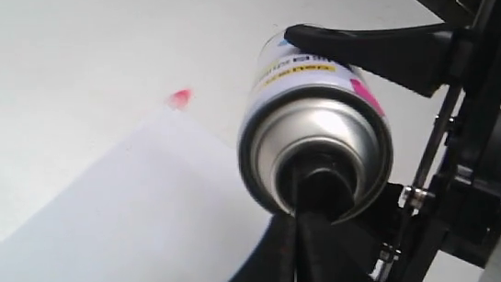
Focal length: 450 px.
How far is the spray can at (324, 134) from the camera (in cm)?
17.2
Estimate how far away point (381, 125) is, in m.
0.17
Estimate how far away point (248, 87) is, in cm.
43.5
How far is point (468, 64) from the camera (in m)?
0.19
